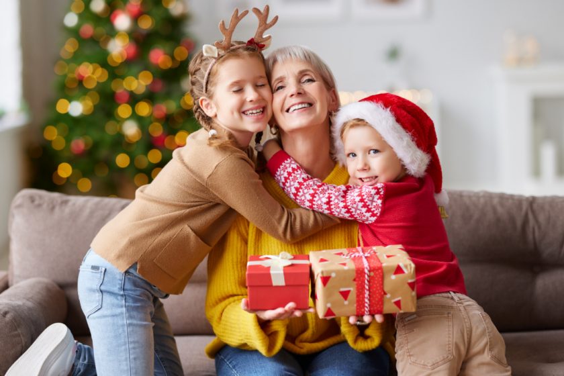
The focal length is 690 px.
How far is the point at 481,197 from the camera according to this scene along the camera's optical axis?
252 cm

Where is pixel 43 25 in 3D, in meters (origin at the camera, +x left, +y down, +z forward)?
(2.18, -1.48, 6.29)

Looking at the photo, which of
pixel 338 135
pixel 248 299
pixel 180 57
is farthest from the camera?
pixel 180 57

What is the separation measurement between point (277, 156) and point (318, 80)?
26 cm

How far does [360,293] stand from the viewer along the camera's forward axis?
1688 mm

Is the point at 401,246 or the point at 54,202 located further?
the point at 54,202

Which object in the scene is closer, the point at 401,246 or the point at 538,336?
the point at 401,246

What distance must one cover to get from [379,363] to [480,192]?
861 mm

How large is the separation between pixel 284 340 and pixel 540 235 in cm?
105

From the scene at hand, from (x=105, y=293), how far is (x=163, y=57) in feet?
12.3

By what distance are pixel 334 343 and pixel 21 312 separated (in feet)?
3.20

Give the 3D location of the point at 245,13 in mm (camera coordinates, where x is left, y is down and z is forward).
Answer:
(106, -505, 1994)

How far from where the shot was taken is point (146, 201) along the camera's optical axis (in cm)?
204

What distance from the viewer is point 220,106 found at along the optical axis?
2029 mm

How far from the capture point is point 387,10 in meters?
6.52

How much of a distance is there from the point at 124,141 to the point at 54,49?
1.49m

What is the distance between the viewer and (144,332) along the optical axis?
1927mm

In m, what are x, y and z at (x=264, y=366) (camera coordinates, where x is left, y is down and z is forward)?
(0.05, 0.50, 1.94)

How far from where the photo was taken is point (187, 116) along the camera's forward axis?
18.1 feet

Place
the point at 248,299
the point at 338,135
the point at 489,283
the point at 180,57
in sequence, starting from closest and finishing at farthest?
the point at 248,299
the point at 338,135
the point at 489,283
the point at 180,57

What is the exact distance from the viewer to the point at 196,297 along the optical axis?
2.49 m

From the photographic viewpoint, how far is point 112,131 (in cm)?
545
